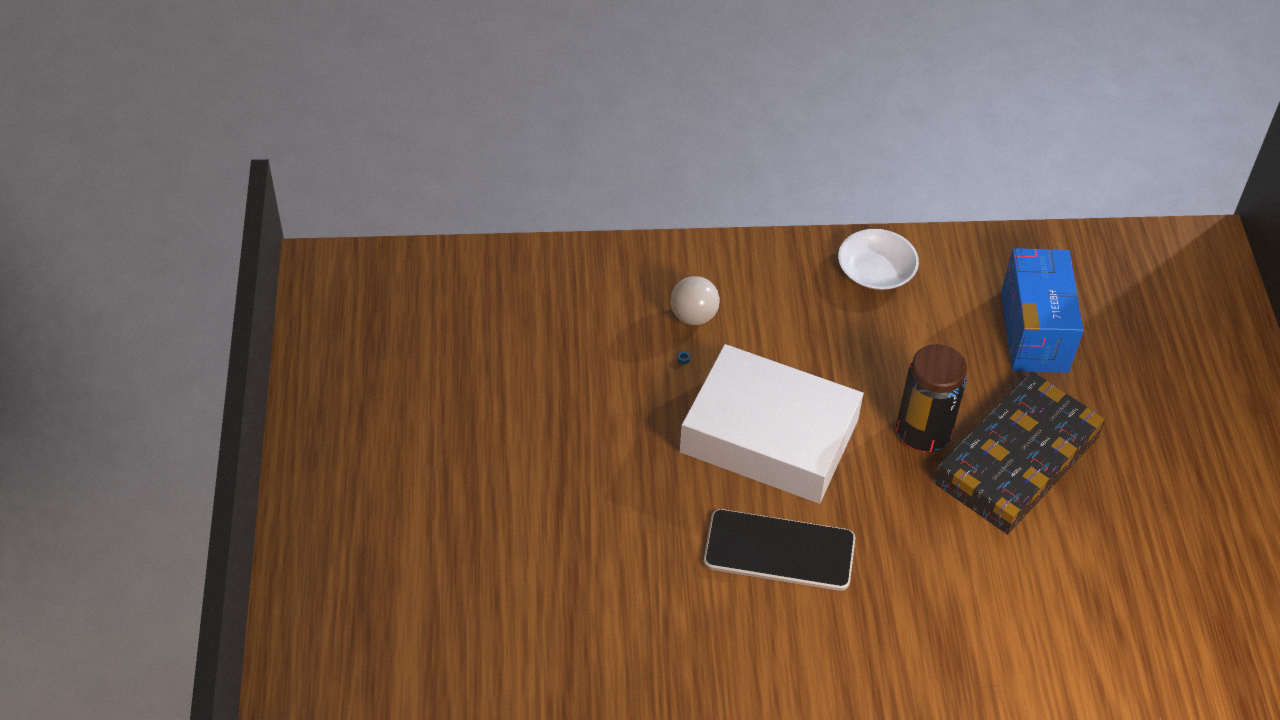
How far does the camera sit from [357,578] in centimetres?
189.5

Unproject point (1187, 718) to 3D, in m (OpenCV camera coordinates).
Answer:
(0.547, 0.358, 1.815)

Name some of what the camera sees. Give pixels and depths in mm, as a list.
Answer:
- jar [931, 397]: 1931 mm
- ball [695, 300]: 2076 mm

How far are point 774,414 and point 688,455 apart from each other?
10.7 cm

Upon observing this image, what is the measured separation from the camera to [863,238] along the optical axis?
2.191 m

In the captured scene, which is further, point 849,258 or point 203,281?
point 203,281

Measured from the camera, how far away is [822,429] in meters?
1.963

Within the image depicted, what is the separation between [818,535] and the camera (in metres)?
1.931

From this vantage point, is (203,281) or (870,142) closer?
(203,281)

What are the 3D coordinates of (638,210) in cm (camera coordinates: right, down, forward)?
(-0.3, -28.1, 341.3)

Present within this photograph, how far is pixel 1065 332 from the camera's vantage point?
2029mm

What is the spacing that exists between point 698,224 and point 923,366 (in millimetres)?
1499

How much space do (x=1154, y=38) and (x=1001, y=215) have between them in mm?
633

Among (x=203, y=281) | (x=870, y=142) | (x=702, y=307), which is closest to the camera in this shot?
(x=702, y=307)

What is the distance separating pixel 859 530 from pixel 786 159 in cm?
166.1

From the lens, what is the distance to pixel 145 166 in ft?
11.338

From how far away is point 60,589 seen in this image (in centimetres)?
287.5

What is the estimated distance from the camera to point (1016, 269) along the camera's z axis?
207.9 cm
